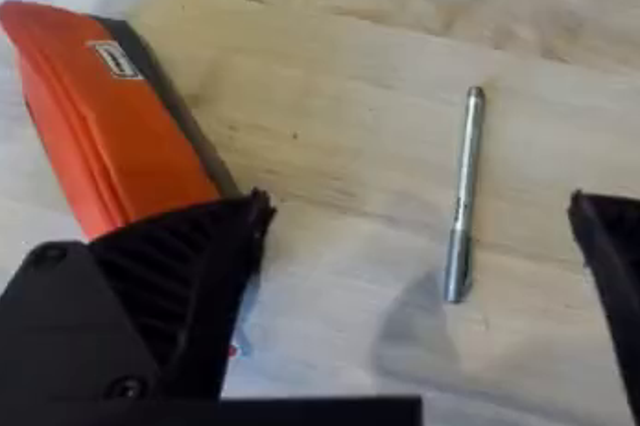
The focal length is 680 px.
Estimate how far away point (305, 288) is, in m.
0.43
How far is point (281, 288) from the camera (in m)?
0.43
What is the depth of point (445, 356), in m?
0.41
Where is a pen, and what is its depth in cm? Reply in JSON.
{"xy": [460, 189], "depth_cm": 43.6}
